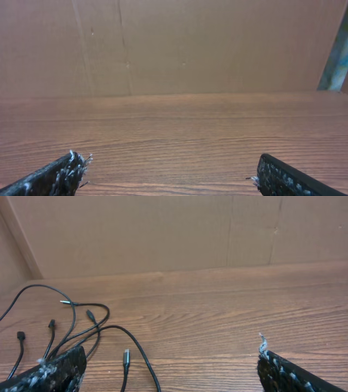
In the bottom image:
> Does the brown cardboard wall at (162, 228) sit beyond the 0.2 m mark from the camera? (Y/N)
Y
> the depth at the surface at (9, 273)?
0.585 m
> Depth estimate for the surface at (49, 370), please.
0.068 m
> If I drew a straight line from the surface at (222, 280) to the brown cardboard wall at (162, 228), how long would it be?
0.244 m
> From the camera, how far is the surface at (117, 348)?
0.329 m
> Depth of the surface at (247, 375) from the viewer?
0.262 m
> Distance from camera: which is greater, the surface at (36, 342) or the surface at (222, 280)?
the surface at (222, 280)
